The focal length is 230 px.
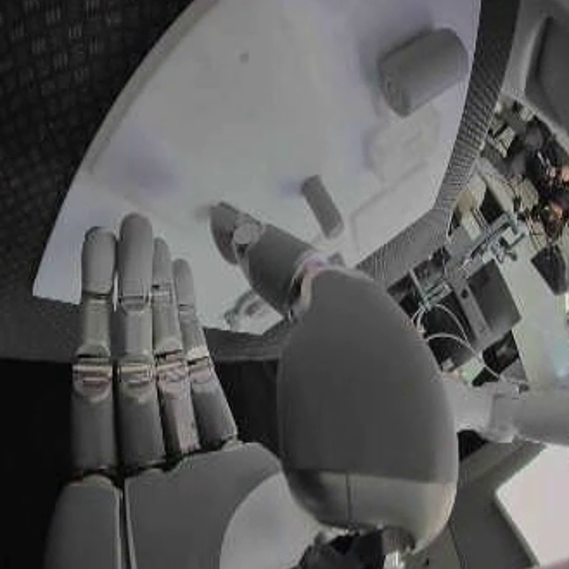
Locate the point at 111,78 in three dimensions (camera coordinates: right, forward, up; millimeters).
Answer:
(-75, 72, 81)

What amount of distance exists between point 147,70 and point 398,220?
35.2 centimetres

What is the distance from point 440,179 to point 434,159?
6.6cm

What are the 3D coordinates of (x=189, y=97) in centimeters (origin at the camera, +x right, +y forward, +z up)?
(-4.3, 9.4, 7.5)

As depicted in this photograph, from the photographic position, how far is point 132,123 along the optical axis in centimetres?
8.6

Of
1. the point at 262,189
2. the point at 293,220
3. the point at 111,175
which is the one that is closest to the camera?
the point at 111,175

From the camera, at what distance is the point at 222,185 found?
0.15 metres

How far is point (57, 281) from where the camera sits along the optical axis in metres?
0.12

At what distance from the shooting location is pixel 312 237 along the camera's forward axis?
260mm

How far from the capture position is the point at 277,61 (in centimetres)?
10.2

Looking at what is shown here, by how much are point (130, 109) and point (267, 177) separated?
0.327ft

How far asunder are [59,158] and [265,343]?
1.661 ft

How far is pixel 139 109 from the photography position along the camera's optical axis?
84 millimetres

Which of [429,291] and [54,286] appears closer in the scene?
[54,286]

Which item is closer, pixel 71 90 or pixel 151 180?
pixel 71 90

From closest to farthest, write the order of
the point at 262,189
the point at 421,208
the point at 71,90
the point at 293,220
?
the point at 71,90 < the point at 262,189 < the point at 293,220 < the point at 421,208

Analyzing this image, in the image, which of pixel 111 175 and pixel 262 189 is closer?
pixel 111 175

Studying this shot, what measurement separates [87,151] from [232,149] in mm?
85

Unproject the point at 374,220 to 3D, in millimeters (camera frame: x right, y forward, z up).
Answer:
(119, 292, 67)

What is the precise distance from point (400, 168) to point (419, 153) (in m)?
0.03

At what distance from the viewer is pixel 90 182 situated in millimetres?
94

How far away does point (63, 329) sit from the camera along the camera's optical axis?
0.523 feet

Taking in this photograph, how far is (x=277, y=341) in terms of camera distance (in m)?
0.58
